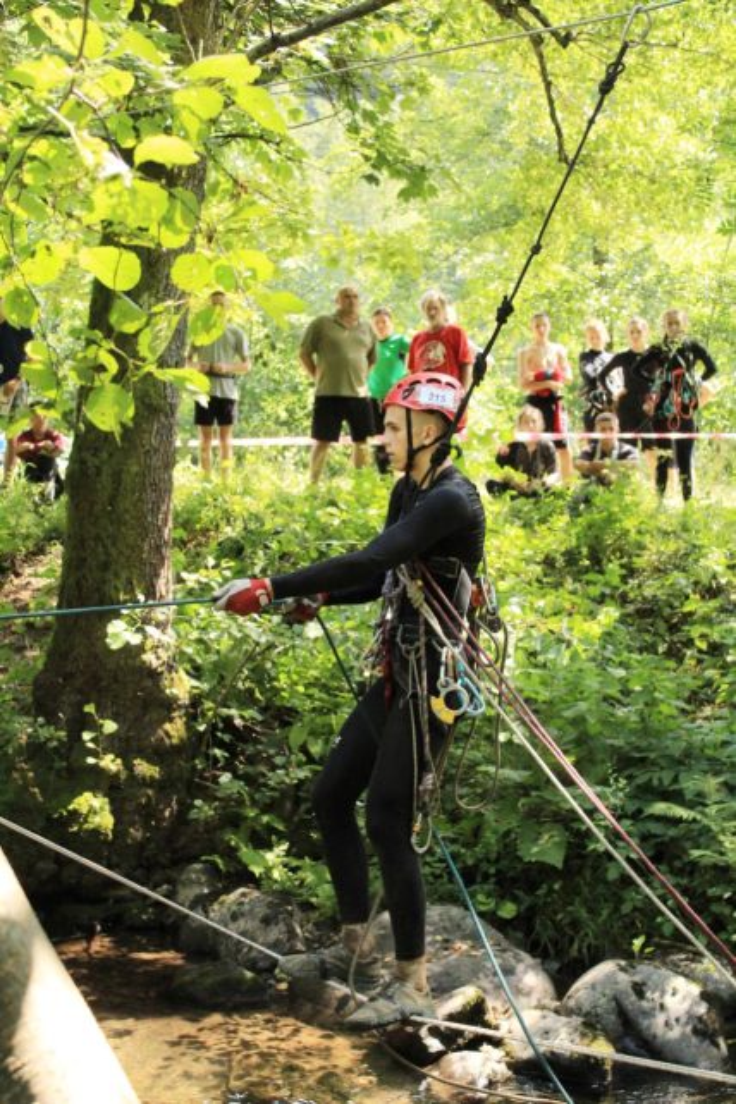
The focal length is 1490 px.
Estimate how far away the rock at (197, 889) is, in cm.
769.9
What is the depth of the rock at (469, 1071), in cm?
589.8
